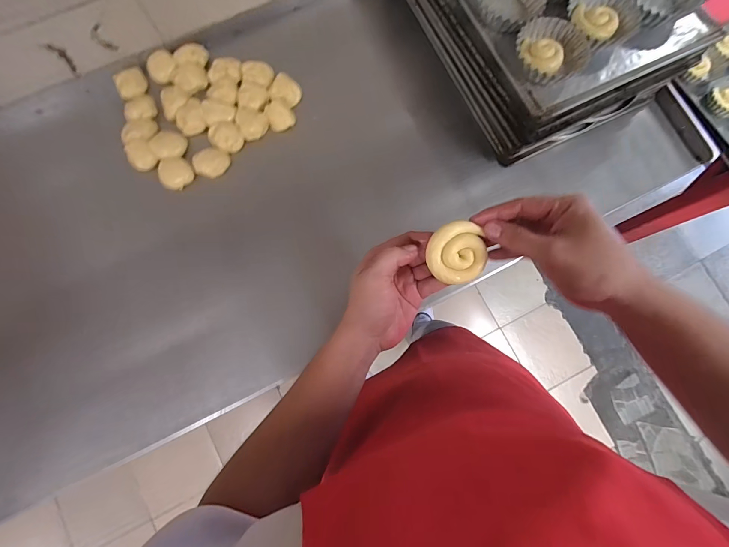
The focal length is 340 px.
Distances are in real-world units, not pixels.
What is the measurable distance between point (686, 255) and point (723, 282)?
0.701ft

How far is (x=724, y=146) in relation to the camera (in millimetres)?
801

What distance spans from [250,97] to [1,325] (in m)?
0.62

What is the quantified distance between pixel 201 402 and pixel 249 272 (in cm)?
24.5

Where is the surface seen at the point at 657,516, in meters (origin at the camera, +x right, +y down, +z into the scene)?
(0.137, 0.114, 0.159)

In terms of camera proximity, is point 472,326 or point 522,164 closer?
point 522,164

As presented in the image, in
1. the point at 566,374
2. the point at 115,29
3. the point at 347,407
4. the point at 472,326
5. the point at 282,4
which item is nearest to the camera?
the point at 347,407

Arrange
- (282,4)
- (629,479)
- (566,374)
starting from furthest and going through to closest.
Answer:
(566,374) → (282,4) → (629,479)

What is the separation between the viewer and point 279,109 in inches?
23.03

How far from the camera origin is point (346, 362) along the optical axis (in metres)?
0.34

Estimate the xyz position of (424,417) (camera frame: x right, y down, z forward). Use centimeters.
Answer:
(5.3, 12.7, 30.0)

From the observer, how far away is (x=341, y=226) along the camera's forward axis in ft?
2.36

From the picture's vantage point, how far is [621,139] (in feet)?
2.09

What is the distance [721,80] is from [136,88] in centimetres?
125.8

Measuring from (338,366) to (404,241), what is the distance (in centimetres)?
14.4

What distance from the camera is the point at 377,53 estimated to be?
67.5cm

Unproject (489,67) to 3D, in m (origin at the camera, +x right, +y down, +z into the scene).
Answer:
(0.192, -0.315, 0.519)

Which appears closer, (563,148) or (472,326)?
(563,148)

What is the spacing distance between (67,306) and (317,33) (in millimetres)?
820

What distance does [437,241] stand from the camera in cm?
32.9

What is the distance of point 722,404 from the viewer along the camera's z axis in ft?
0.85

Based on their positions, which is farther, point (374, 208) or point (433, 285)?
point (374, 208)

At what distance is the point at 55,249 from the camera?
74.1 cm
